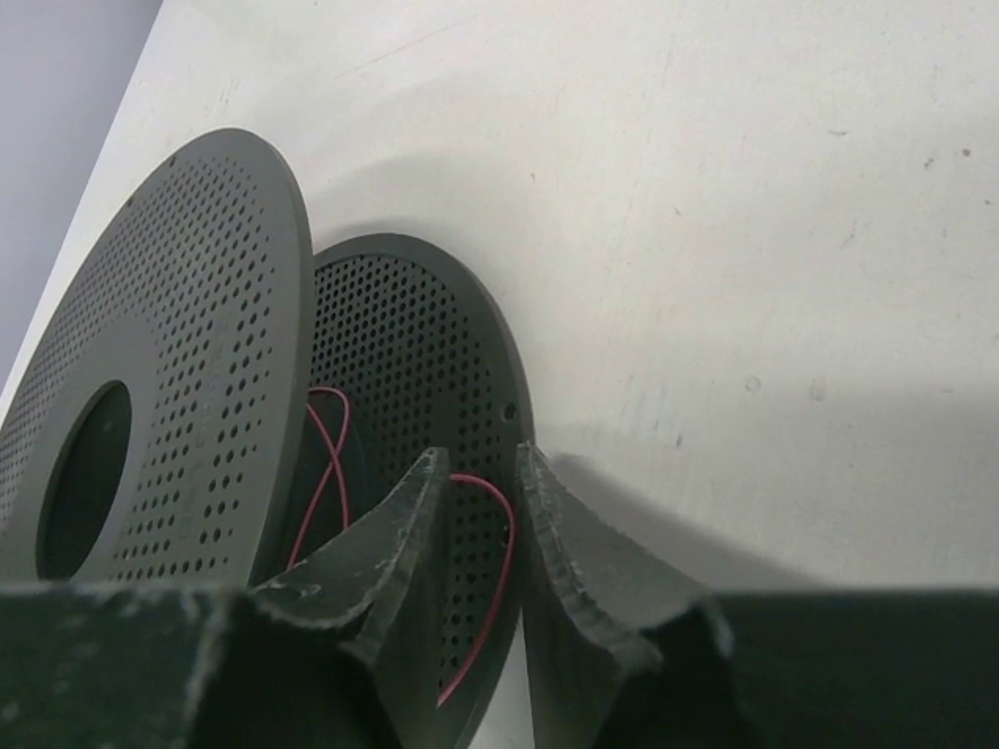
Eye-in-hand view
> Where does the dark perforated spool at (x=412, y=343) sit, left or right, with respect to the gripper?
left
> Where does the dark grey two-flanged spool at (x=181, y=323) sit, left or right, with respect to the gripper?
left
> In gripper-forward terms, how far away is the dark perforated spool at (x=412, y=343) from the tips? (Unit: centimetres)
about 5.5 centimetres
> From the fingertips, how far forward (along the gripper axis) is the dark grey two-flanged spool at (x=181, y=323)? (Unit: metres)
about 0.028 metres
